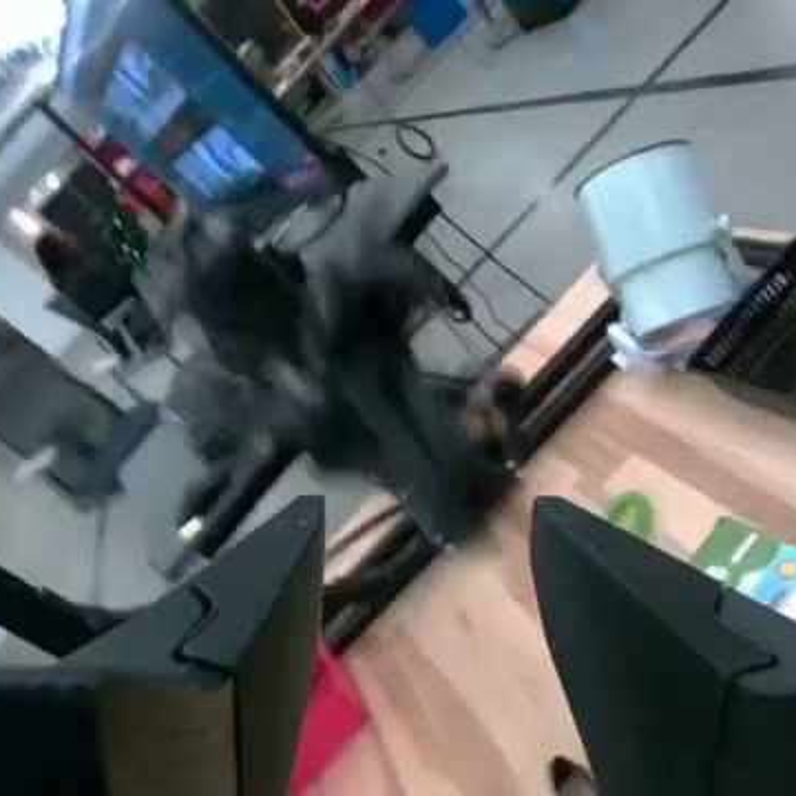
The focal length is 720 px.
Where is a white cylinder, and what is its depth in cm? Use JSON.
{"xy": [666, 273], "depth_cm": 62.3}
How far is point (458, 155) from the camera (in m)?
4.239
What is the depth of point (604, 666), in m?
0.080
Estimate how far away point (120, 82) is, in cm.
111.6
